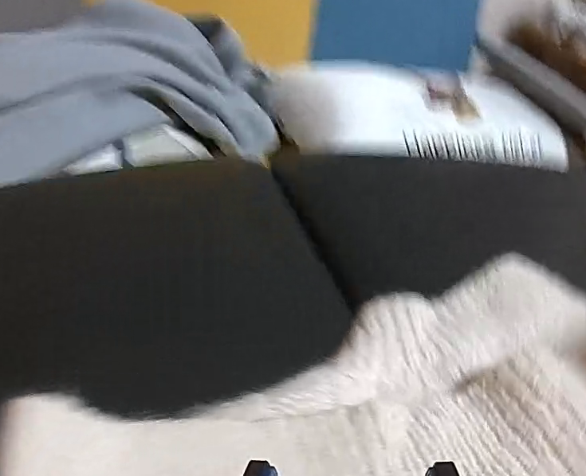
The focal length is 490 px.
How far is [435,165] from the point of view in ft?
1.234

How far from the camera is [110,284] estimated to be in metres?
0.233

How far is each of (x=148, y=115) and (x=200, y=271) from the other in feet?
1.172

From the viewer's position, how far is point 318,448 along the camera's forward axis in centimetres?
15.9

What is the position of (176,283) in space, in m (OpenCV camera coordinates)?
(-0.058, 0.021, 0.238)

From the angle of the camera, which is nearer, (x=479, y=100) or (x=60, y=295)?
(x=60, y=295)

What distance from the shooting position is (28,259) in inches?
9.47

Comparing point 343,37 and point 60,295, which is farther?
point 343,37

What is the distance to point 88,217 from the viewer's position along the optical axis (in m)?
0.271

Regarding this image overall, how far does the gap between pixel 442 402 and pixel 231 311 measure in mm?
105

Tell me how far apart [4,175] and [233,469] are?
431 millimetres

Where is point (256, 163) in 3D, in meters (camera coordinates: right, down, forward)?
(-0.026, -0.052, 0.336)

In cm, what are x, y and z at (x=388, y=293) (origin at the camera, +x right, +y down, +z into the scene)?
(5.0, 2.9, 25.2)

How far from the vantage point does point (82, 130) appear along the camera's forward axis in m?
0.492

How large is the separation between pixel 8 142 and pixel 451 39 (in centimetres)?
81.7

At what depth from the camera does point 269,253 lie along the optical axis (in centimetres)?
26.4

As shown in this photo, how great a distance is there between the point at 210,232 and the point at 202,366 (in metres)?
0.091

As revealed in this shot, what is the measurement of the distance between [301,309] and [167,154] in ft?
1.229

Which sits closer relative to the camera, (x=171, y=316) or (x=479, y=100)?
(x=171, y=316)

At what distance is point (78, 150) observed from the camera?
48.8 cm

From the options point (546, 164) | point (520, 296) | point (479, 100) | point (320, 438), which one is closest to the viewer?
point (320, 438)

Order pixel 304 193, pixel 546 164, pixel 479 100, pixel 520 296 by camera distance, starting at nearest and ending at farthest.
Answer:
pixel 520 296 → pixel 304 193 → pixel 546 164 → pixel 479 100

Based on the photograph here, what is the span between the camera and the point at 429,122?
66.6cm
